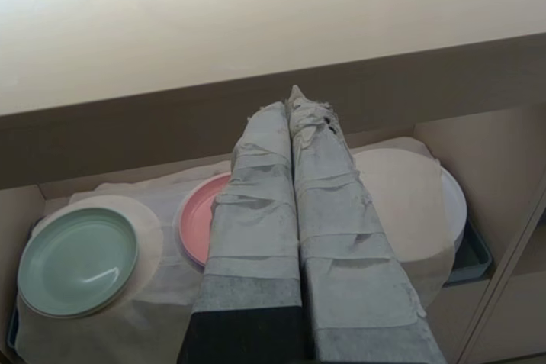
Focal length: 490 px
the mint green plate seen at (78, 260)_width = 7 in
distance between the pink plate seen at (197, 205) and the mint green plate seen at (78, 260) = 8 in
